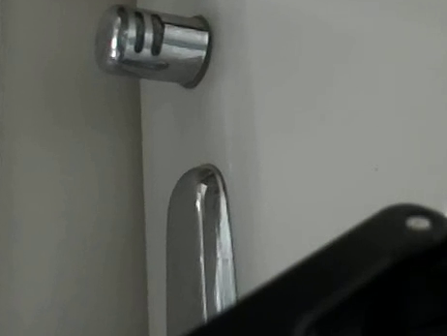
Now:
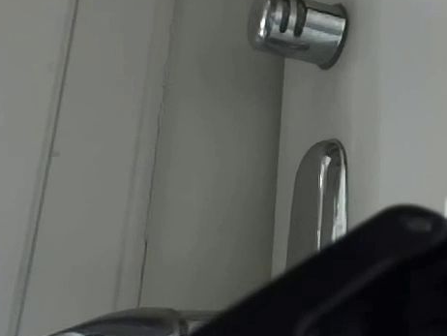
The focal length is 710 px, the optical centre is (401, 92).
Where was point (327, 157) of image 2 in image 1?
[202, 185]
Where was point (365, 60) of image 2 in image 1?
[234, 76]
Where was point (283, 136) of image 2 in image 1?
[147, 165]
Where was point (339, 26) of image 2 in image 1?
[202, 40]
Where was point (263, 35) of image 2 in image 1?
[116, 56]
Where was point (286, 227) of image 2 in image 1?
[162, 265]
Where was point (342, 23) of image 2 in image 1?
[206, 37]
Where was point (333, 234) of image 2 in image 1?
[218, 268]
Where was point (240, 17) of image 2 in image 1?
[85, 39]
